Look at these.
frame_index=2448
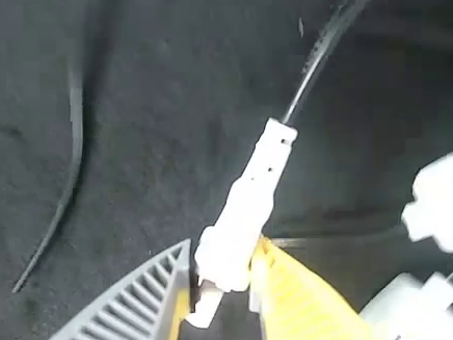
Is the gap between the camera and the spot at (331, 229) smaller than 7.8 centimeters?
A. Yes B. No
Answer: B.
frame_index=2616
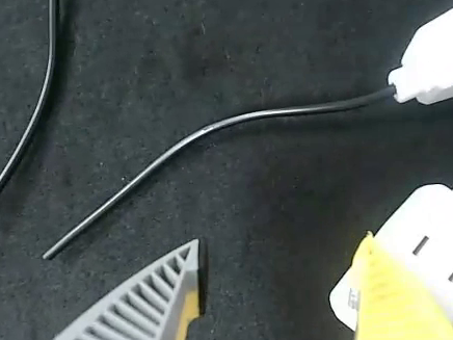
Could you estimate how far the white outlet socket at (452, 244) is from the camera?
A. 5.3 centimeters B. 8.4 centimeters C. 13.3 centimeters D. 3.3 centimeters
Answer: C.
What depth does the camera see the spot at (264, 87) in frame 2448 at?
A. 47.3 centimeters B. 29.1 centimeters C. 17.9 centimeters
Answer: C.
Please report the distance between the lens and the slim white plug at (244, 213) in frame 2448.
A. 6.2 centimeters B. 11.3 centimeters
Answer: B.
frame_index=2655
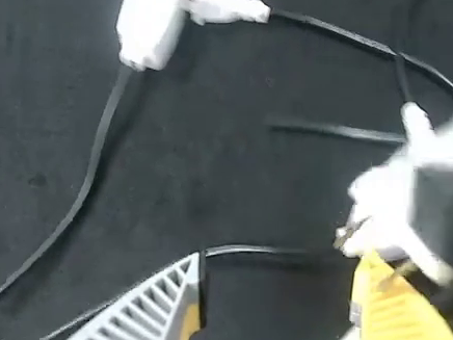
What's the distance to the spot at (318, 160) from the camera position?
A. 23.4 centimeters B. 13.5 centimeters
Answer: A.
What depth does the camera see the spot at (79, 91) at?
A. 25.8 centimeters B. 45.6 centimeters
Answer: A.
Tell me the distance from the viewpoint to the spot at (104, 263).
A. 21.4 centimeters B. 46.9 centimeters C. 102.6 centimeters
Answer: A.
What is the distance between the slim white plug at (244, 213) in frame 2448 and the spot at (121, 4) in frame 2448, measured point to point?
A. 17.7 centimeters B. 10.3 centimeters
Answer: B.
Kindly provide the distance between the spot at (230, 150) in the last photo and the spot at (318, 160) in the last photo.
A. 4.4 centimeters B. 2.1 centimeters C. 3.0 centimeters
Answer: A.
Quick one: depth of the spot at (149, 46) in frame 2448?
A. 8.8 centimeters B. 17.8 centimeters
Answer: B.
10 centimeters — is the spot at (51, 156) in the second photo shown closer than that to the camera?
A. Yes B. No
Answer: B.
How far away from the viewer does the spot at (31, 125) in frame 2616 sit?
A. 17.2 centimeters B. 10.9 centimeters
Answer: A.
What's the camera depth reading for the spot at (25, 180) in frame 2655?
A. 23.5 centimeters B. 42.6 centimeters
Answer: A.
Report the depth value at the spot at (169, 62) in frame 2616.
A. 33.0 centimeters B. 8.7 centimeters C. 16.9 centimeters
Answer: C.
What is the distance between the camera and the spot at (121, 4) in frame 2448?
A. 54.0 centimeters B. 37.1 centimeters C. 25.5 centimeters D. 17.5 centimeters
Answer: D.
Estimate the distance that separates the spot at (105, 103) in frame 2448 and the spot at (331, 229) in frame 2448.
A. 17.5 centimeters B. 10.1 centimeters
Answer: B.
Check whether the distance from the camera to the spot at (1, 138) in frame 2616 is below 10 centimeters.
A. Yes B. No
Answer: B.
